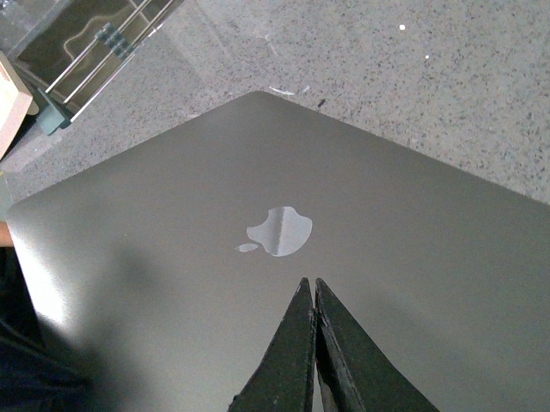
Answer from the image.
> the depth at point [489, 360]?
Point [489, 360] sits about 5.5in away.
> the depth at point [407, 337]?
Point [407, 337] sits about 6.2in away.
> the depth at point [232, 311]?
Point [232, 311] sits about 7.3in away.
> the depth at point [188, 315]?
Point [188, 315] sits about 7.6in away.
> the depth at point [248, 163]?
Point [248, 163] sits about 10.5in away.
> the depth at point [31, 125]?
Point [31, 125] sits about 21.0in away.
